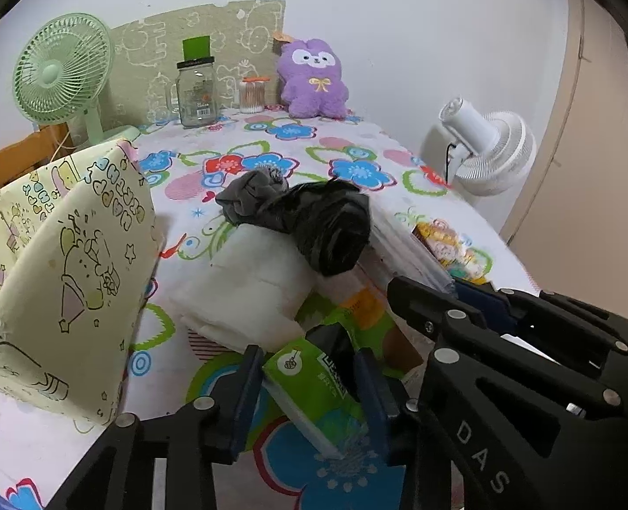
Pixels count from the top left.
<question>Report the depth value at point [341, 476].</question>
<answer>approx. 9.6 cm</answer>
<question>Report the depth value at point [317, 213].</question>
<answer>approx. 14.4 cm</answer>
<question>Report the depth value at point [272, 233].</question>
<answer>approx. 18.3 cm</answer>
